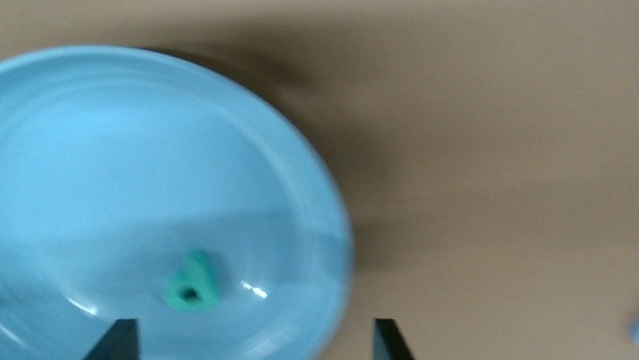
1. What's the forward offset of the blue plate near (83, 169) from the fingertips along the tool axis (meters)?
About 0.040 meters.
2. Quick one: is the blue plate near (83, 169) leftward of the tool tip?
Yes.
